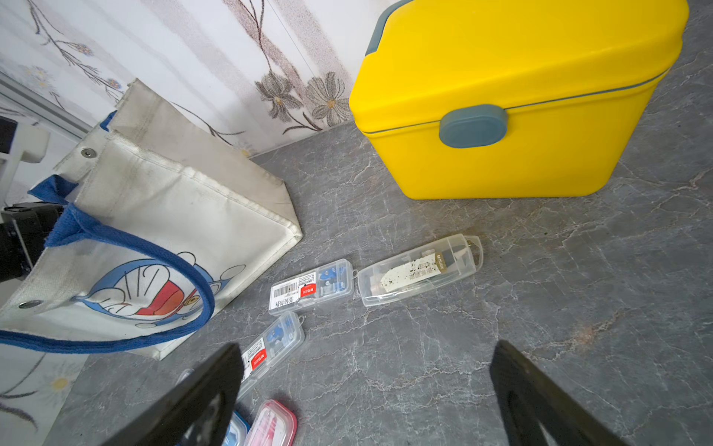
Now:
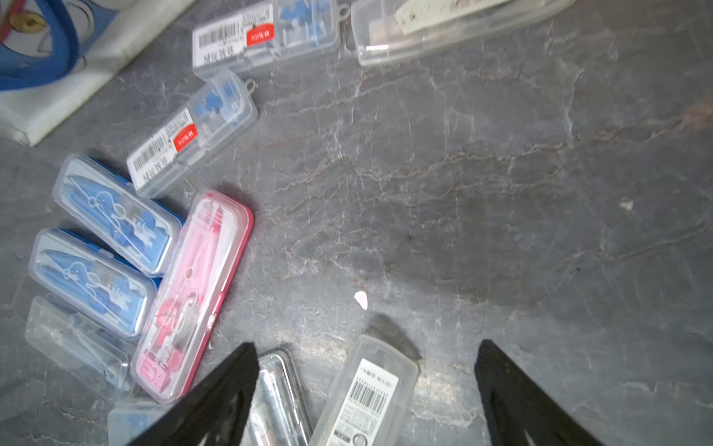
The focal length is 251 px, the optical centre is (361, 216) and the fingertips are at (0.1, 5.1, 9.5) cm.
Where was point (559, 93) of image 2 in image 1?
[488, 323]
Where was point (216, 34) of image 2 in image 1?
[284, 289]
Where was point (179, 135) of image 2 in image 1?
[255, 357]
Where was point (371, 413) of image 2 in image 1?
out of view
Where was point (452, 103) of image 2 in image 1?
[424, 329]
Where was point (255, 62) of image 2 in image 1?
[304, 305]
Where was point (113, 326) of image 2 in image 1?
out of view
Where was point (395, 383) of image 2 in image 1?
out of view
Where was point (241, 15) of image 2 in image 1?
[298, 278]
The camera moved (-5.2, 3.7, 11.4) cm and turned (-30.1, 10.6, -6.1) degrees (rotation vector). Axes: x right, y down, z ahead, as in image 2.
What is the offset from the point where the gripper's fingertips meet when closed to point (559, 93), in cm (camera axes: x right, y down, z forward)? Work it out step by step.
Match in image 1: (488, 323)
Lens distortion: small
Without the rotation = (488, 323) rotated by (30.1, -10.6, 6.1) degrees = (422, 191)
Parallax in x = 422 - 559 = -137 px
Pixels from centre = 422 - 361 = 61 px
Depth = (focal length * move right - pixels from centre * move ahead) / parallax = (251 * (-5.2) - 61 * 11.4) / (-137) = (-1305.2 - 695.4) / (-137) = -2000.6 / (-137) = 14.6 cm
Right of the camera: about 11.5 cm
Down from the camera: about -6.7 cm
From the fingertips = (right, down, depth) - fingertips = (11.5, -6.7, 14.6) - (0.1, 5.1, 9.5) = (11.4, -11.8, 5.1) cm
If I closed now, would that point be between the fingertips? no
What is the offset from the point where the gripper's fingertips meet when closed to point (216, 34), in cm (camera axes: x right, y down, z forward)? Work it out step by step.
Match in image 1: (284, 289)
Lens distortion: small, but non-square pixels can throw off triangulation
Estimated depth: about 20.2 cm
Right of the camera: about -11.7 cm
Down from the camera: about -13.7 cm
From the fingertips = (right, down, depth) - fingertips = (-11.7, -13.7, 20.2) - (0.1, 5.1, 9.5) = (-11.8, -18.8, 10.7) cm
If I closed now, would that point be between the fingertips? no
